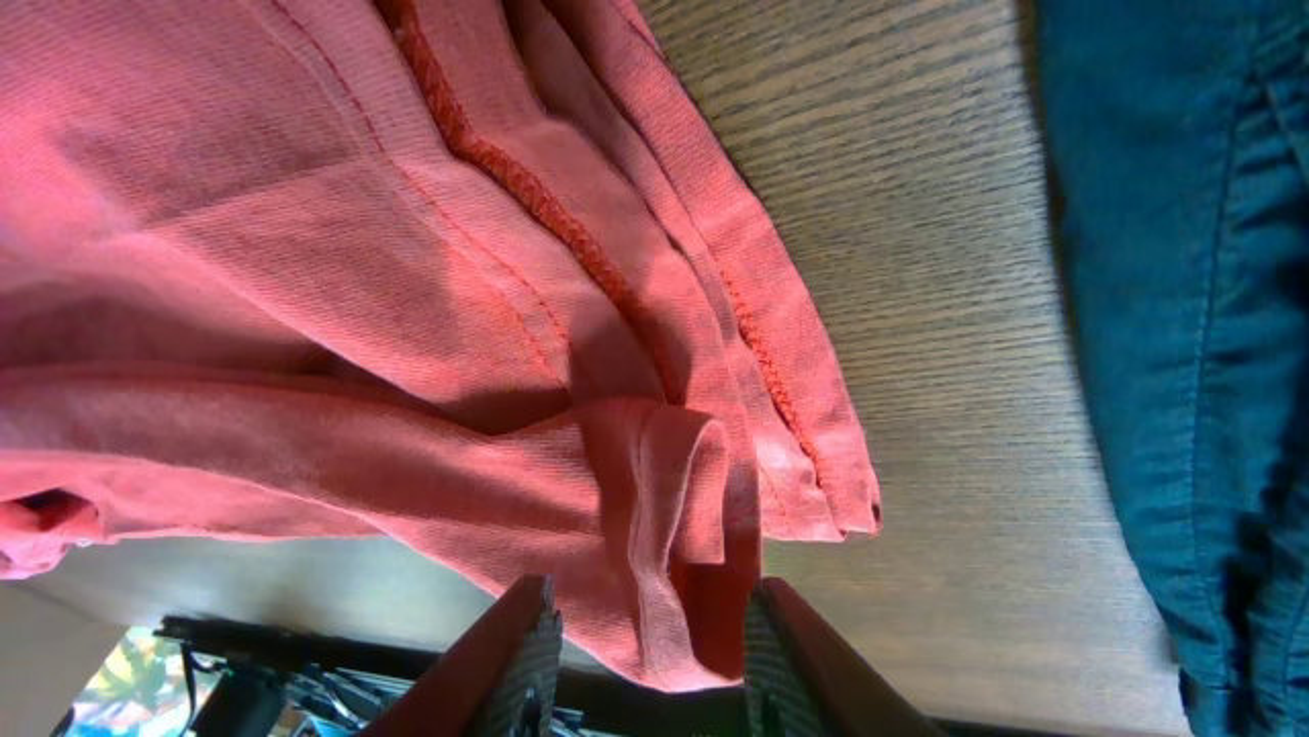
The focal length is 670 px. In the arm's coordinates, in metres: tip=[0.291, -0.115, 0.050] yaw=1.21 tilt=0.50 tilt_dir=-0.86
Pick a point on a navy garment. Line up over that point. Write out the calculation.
Navy garment: at (1175, 74)
Spot straight below the gripper: (694, 441)
Gap right in the image: about 0.047 m
Gap up in the image: about 0.059 m
Image right, in the arm's axes = (cos(yaw), sin(yaw)) = (cos(1.21), sin(1.21)) = (0.353, 0.936)
Image up, in the arm's axes = (-sin(yaw), cos(yaw)) = (-0.936, 0.353)
Move = gap right * image right + gap up * image up = 0.047 * (0.353, 0.936) + 0.059 * (-0.936, 0.353) = (-0.039, 0.065) m
Goal = tip + move = (0.291, -0.115) + (-0.039, 0.065) = (0.252, -0.050) m
Distance to move = sqrt((-0.039)^2 + 0.065^2) = 0.076 m
Lined up to begin with (within 0.02 m)? 0.076 >= 0.02, so no
